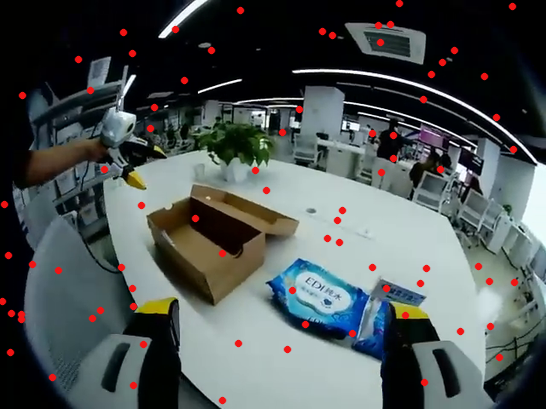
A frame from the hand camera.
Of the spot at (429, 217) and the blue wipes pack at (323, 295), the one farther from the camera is the spot at (429, 217).
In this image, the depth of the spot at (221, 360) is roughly 20 centimetres.
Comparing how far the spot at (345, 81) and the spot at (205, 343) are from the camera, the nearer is the spot at (205, 343).
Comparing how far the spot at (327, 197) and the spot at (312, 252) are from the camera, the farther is the spot at (327, 197).
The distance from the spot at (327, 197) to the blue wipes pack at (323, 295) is 55 centimetres.
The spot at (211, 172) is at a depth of 102 centimetres.
